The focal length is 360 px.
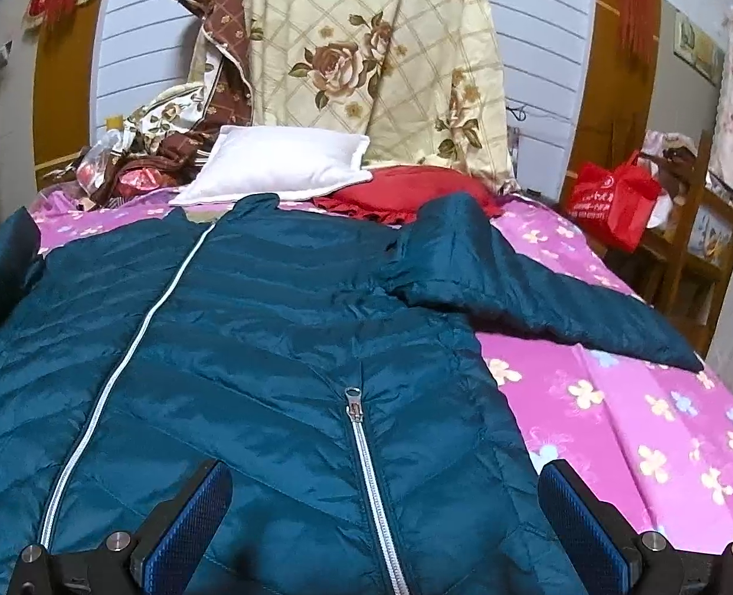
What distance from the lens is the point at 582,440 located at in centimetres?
23.3

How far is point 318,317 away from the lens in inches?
11.88

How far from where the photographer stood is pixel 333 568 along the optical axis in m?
0.125

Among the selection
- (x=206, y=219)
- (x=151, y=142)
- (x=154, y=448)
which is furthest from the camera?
(x=151, y=142)

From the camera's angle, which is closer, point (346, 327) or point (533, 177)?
point (346, 327)

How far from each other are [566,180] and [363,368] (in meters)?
1.330

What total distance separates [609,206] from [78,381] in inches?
50.61

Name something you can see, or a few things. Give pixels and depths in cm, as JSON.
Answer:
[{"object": "red shopping bag", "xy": [612, 201], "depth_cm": 94.9}, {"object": "white pillow", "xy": [281, 166], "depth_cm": 75.5}, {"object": "red cushion", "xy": [412, 188], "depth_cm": 72.0}, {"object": "bed", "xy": [642, 431], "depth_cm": 24.3}]

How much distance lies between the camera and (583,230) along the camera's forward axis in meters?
1.085

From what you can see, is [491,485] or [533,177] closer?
[491,485]

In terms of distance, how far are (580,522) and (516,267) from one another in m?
0.369

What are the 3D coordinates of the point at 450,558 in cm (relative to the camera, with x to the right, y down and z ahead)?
(3.9, 11.9, 13.4)

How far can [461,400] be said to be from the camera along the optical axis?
0.227 meters

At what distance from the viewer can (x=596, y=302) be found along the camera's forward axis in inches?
16.23

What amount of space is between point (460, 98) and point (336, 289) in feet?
2.580

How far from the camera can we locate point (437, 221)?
40.1 cm

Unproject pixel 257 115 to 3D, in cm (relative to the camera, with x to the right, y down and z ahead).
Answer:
(-31.6, -54.5, 94.6)

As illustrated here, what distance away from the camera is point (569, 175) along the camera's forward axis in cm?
119.7
